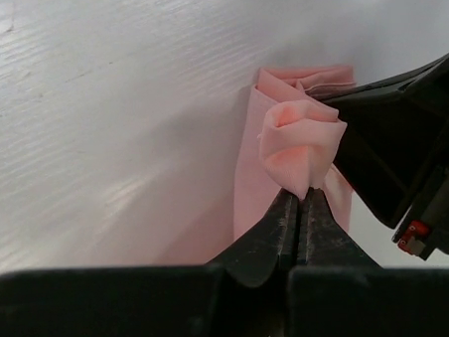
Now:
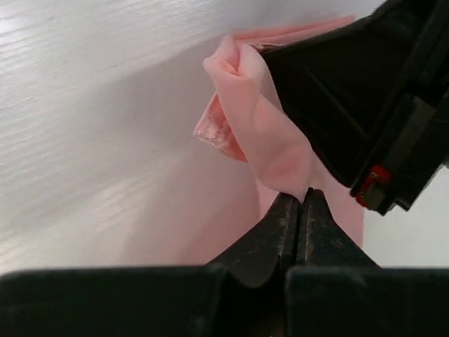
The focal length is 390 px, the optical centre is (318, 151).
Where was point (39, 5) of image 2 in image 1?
out of view
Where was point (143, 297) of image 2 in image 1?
on the gripper
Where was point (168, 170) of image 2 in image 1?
[147, 178]
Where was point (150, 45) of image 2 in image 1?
[118, 51]
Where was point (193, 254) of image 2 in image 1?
[181, 262]
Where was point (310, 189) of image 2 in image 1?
on the gripper
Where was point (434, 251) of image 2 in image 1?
hidden
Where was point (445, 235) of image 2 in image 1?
hidden
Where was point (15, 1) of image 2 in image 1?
out of view
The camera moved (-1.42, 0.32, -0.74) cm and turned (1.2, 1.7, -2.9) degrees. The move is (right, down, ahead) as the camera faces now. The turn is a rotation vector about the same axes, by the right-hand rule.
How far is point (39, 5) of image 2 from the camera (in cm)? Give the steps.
Same point in image 1: out of view, so can't triangulate
Estimated depth ≈ 14.6 cm
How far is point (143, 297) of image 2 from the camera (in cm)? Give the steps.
Same point in image 1: it moves with the camera, so can't triangulate
Estimated depth ≈ 3.2 cm
